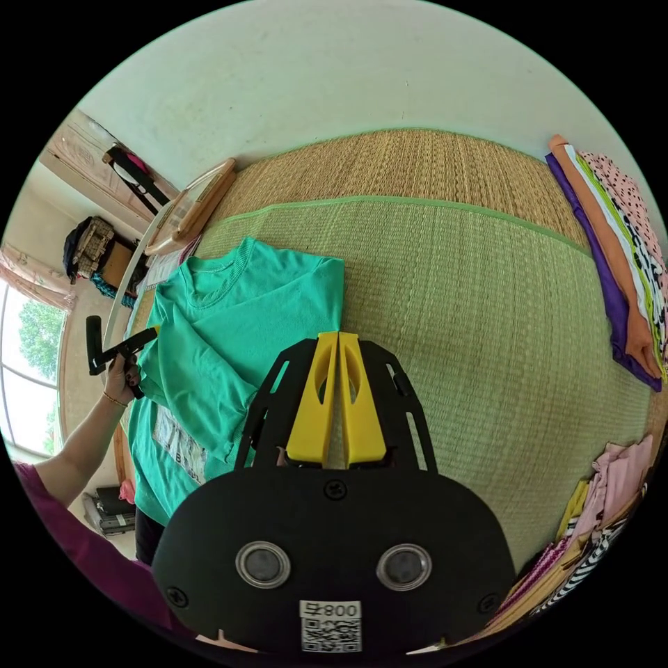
Question: Could you estimate how far the spot at pixel column 489, row 379 is from the camera? (in cm) No need to be exact.
Answer: 15

Question: What's the distance between the spot at pixel column 489, row 379 and the spot at pixel column 285, row 422? (in cm) No need to be exact.
Answer: 18

Question: If I'm looking through this camera, how far away is the spot at pixel column 312, row 211? (in cm) No need to be exact.
Answer: 26

